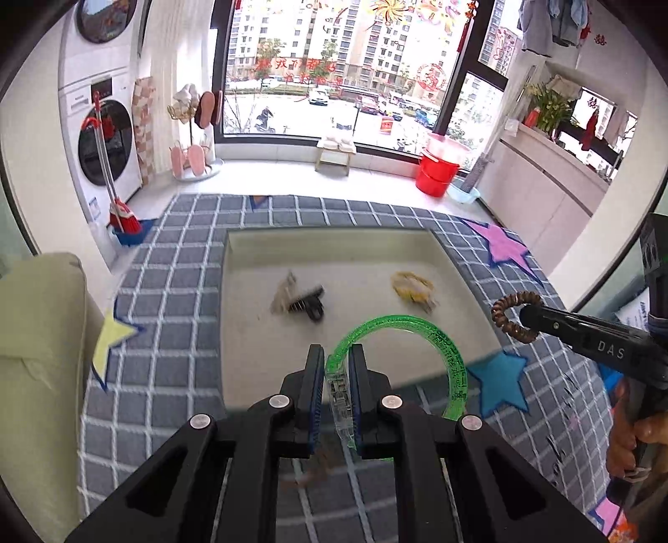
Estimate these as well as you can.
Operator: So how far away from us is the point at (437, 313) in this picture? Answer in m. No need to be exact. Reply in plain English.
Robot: From the viewpoint of this photo, the point at (437, 313) is 0.30 m away.
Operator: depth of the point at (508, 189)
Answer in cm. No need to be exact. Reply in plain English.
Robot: Seen from the camera, the point at (508, 189) lies at a depth of 157 cm.
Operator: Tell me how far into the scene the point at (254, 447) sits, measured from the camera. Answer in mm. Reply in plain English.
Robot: From where the picture was taken, the point at (254, 447) is about 54 mm away.
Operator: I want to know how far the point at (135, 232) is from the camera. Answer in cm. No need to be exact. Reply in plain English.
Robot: The z-distance from the camera to the point at (135, 232) is 92 cm.
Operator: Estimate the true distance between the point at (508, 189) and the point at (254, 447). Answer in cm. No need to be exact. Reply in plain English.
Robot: Straight-line distance, the point at (508, 189) to the point at (254, 447): 218 cm.
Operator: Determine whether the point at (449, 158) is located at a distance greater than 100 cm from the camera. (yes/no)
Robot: yes
